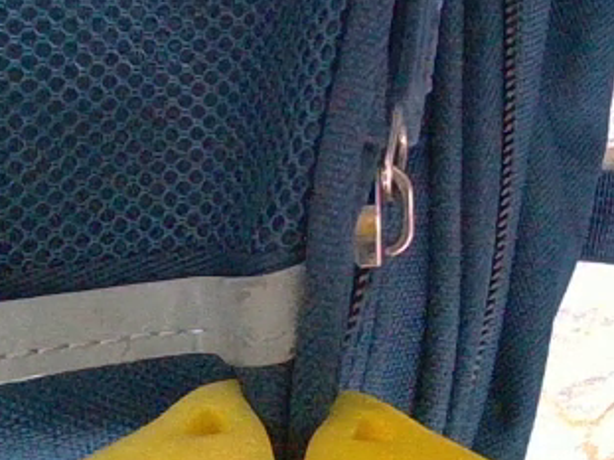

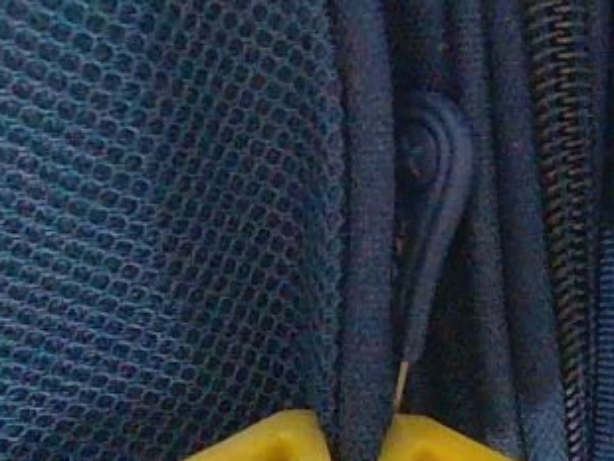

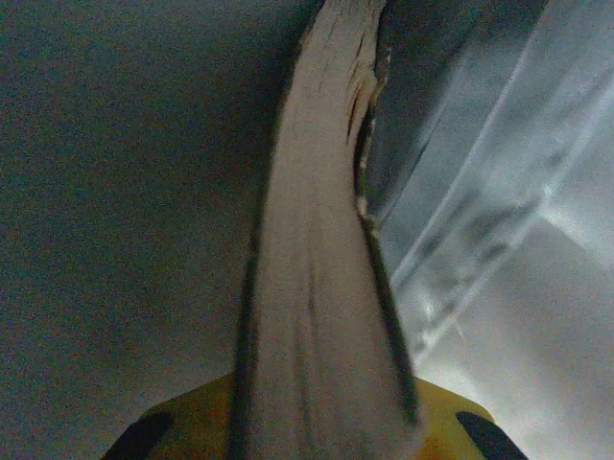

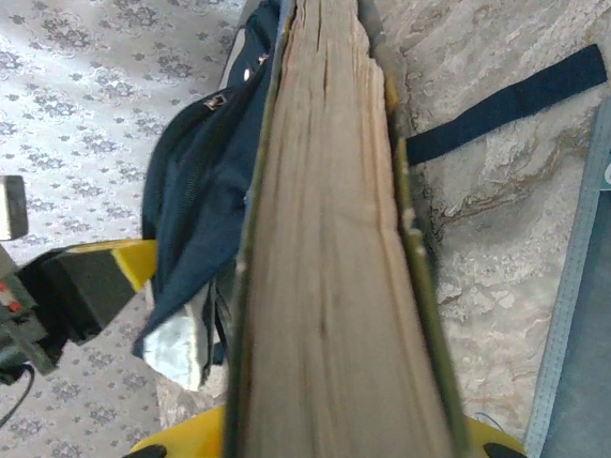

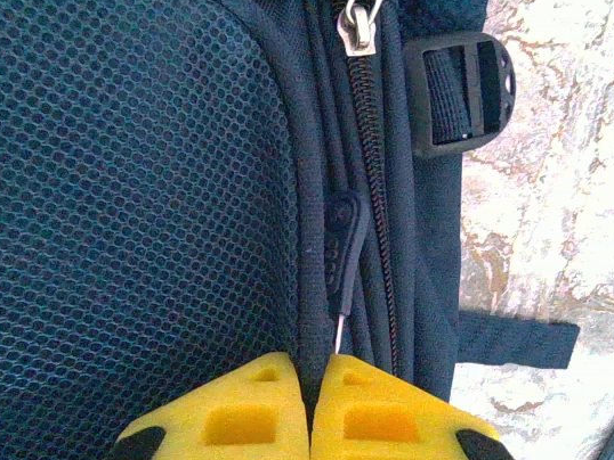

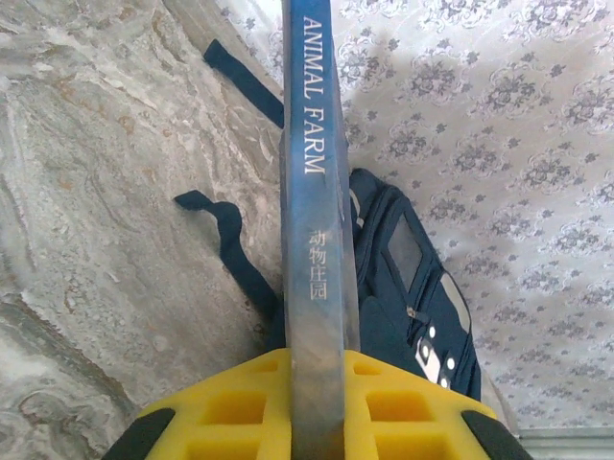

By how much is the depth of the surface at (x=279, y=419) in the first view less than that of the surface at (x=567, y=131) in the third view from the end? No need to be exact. 165 millimetres
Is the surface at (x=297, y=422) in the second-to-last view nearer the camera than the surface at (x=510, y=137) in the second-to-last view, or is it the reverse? the surface at (x=297, y=422) in the second-to-last view
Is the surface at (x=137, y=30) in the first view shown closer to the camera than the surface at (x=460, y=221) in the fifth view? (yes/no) yes
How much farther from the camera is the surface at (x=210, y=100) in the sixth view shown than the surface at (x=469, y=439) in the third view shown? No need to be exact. 317 millimetres
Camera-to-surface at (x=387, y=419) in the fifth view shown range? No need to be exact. around 73 millimetres
